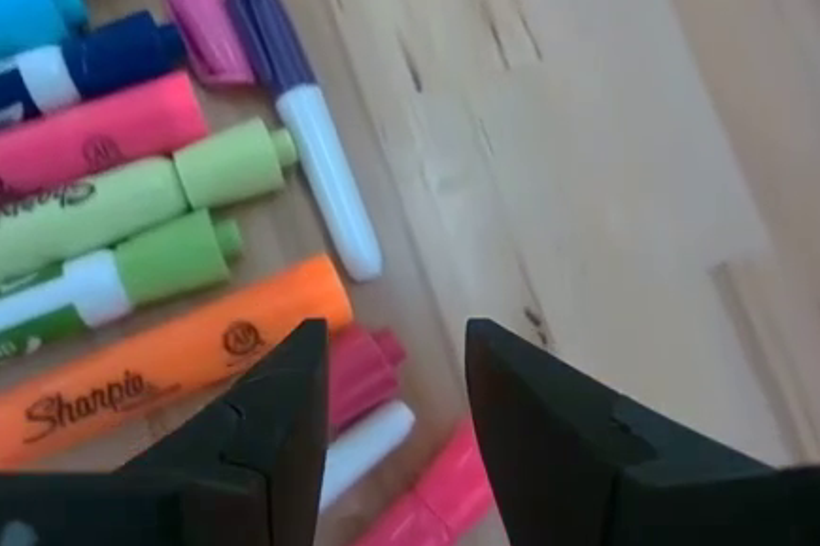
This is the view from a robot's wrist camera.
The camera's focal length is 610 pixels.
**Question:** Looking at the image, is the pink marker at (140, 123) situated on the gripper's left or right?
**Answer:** left

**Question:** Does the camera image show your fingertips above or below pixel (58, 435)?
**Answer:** above

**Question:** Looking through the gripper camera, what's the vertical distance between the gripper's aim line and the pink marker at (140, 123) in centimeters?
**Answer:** up: 2.9 cm

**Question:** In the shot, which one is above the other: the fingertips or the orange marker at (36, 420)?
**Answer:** the fingertips

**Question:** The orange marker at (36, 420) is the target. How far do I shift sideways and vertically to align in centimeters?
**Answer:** left: 7.7 cm, then down: 3.0 cm

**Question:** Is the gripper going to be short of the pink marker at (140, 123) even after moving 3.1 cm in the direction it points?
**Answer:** yes

